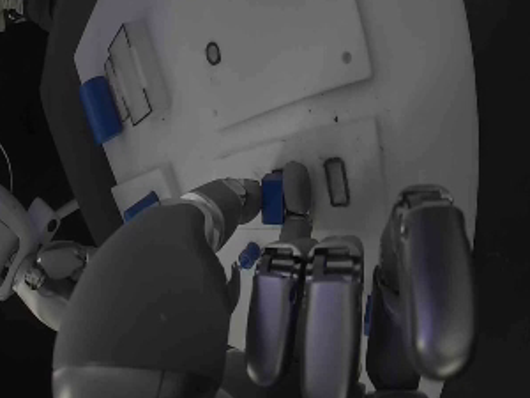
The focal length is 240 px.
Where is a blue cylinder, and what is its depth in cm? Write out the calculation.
Pixel: (98, 99)
Edge pixels: (91, 80), (109, 139)
Span in the image = sqrt((109 - 91)^2 + (139 - 80)^2) = 62 px
True span: about 5.7 cm
Distance from the camera = focal length * true span / span in the image = 240 * 5.7 / 62 = 22.1 cm
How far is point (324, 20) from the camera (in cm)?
9.2
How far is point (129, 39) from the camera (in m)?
0.16
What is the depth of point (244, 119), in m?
0.14
